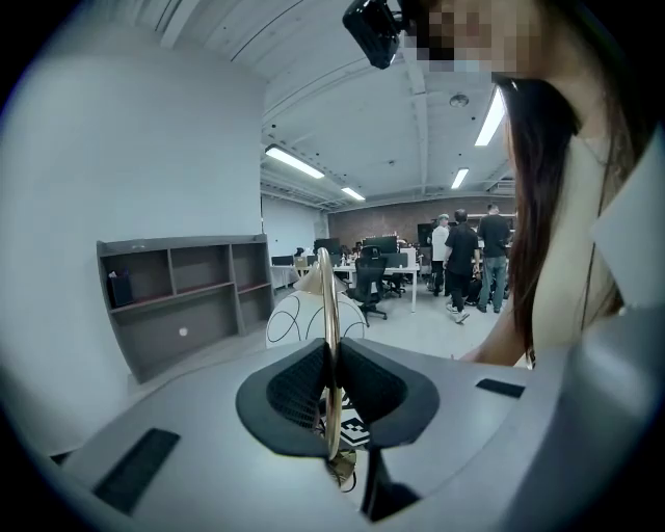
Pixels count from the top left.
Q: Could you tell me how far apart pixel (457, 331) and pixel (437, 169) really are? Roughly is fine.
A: 11 feet
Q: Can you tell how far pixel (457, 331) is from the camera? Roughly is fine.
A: 5 feet
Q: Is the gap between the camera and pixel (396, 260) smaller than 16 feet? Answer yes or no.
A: yes
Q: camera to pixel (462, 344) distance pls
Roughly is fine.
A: 4 feet
